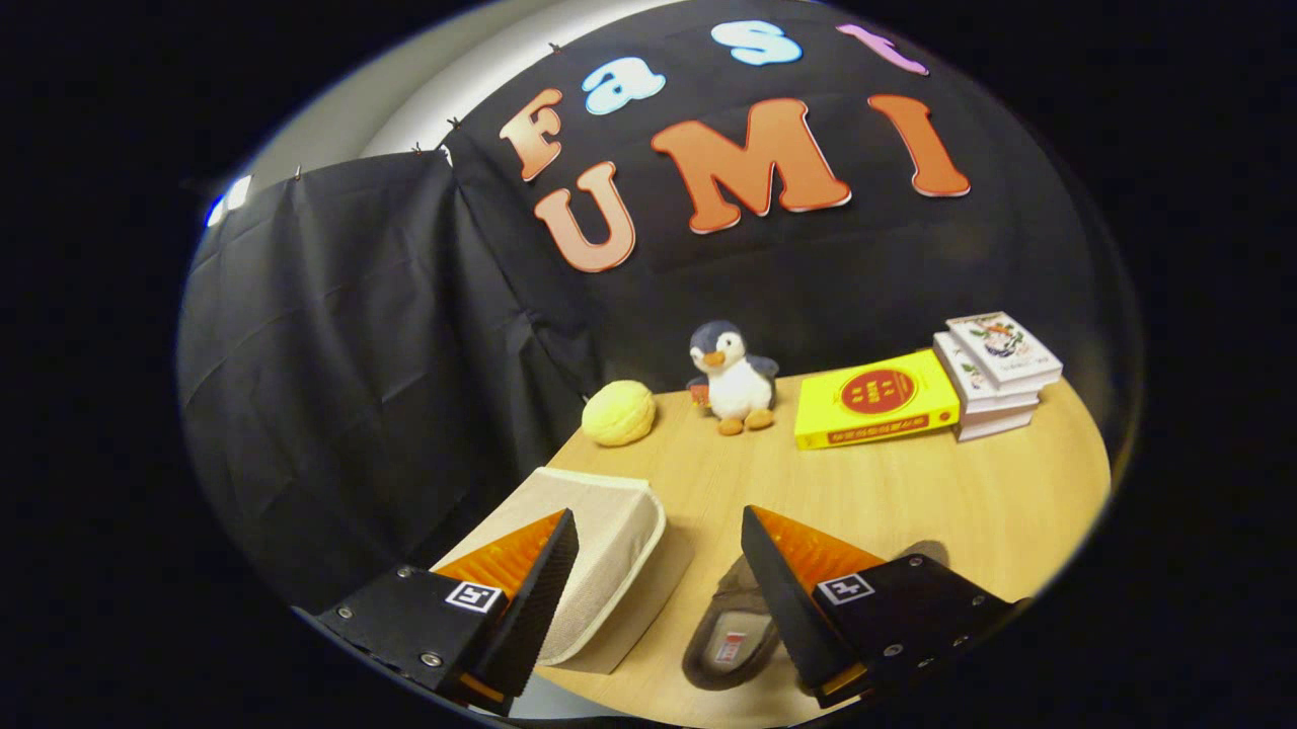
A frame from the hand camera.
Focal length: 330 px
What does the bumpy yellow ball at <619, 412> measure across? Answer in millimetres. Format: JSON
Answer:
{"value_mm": 154}
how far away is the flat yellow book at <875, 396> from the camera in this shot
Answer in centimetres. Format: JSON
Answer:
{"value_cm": 44.7}
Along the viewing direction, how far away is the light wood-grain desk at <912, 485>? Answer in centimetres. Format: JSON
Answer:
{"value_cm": 32.2}
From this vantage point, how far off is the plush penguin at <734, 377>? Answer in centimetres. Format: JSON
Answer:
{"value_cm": 58.5}
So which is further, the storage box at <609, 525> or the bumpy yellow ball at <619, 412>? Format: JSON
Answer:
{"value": "bumpy yellow ball"}
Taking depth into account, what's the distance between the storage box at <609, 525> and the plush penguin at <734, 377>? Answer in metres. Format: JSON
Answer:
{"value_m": 0.393}
